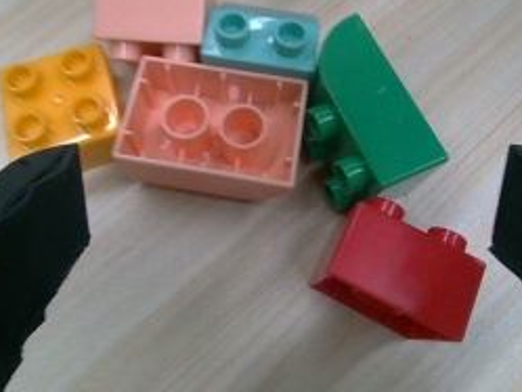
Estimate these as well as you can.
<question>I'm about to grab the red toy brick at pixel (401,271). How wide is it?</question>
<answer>Maybe 3.3 cm.</answer>
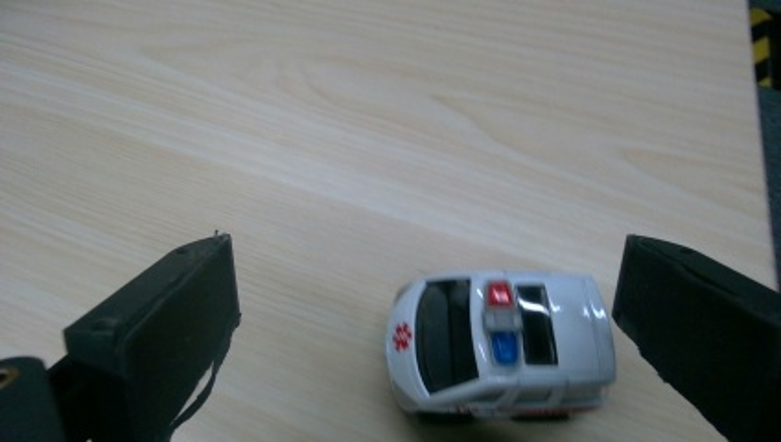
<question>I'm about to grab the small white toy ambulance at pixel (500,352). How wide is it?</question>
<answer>Maybe 3.8 cm.</answer>
